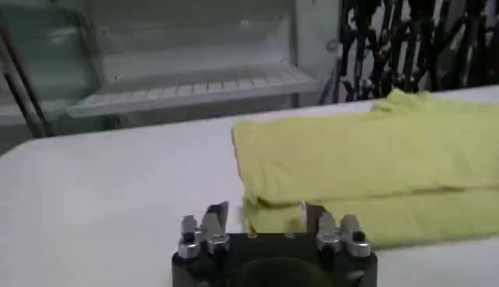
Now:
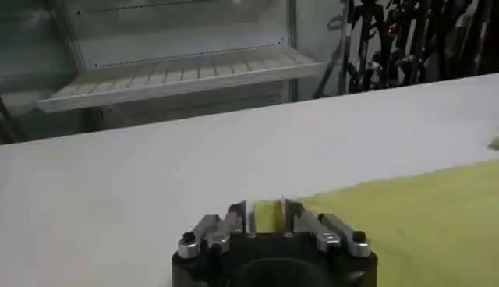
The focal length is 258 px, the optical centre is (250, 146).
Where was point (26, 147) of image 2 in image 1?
[68, 140]
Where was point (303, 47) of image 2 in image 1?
[304, 66]
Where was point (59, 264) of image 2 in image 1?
[104, 211]
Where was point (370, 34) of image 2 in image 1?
[364, 54]
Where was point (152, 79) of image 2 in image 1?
[166, 92]
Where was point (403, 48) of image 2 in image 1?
[395, 67]
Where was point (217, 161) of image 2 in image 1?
[218, 151]
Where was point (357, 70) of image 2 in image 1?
[352, 86]
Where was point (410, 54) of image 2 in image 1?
[403, 72]
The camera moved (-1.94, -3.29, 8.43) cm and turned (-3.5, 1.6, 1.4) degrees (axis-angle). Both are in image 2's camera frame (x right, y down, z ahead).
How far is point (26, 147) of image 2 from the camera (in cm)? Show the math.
In image 1: (68, 140)
Lens distortion: small
Without the rotation = (68, 140) rotated by (3.5, -1.6, -1.4) degrees = (56, 129)
Shift in x = 56 − 26 = 30 px
Pixels from centre = 56 − 250 = -194 px
Depth = (focal length × move right − pixels from centre × move ahead) ÷ shift = (258 × (-1.94) − (-194) × 8.43) ÷ 30 = (-500.52 − (-1635.42)) ÷ 30 = 1134.9 ÷ 30 = 37.8 cm
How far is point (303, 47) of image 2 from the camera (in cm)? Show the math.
In image 1: (304, 66)
Lens distortion: small
Without the rotation = (304, 66) rotated by (3.5, -1.6, -1.4) degrees = (295, 48)
Shift in x = 295 − 303 = -8 px, too small to triangulate
Estimated depth ≈ 116.1 cm
